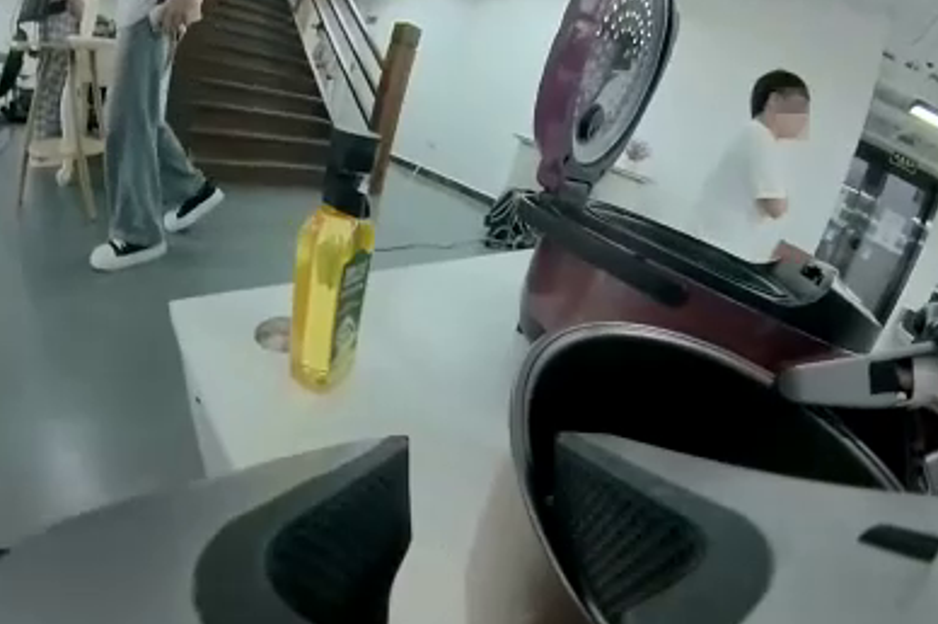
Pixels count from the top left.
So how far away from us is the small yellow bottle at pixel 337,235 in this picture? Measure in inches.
9.7 inches
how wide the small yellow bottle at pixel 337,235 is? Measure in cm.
5.4 centimeters
